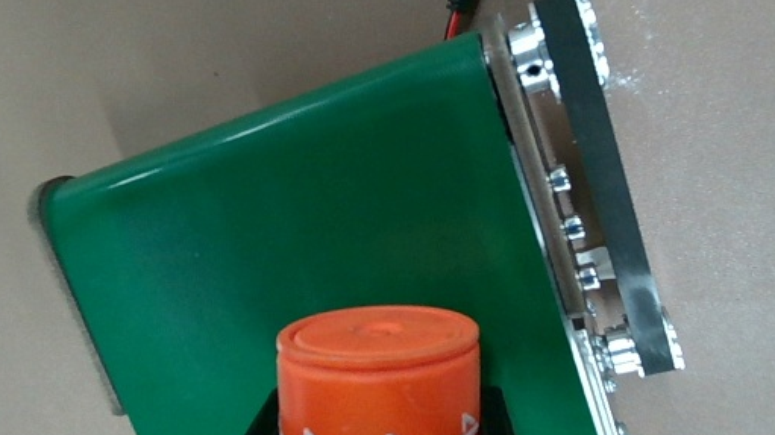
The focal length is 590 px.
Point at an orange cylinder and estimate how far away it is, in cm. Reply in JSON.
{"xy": [378, 381], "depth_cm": 11.4}
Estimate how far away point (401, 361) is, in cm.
11.6
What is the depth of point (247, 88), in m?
0.236
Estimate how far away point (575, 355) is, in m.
0.162
